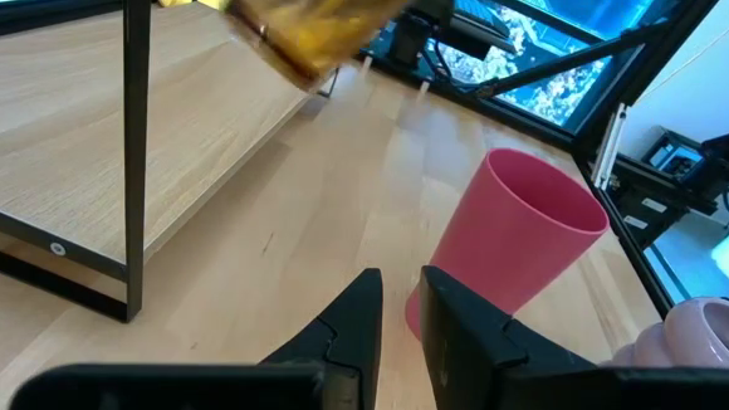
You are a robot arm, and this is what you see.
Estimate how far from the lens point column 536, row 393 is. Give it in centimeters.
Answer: 4.7 cm.
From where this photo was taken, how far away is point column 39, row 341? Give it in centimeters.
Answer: 19.8 cm.
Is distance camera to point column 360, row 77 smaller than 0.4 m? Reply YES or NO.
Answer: NO.
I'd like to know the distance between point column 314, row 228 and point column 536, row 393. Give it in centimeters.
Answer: 30.3 cm.
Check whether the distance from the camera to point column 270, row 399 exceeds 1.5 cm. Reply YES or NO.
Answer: YES.
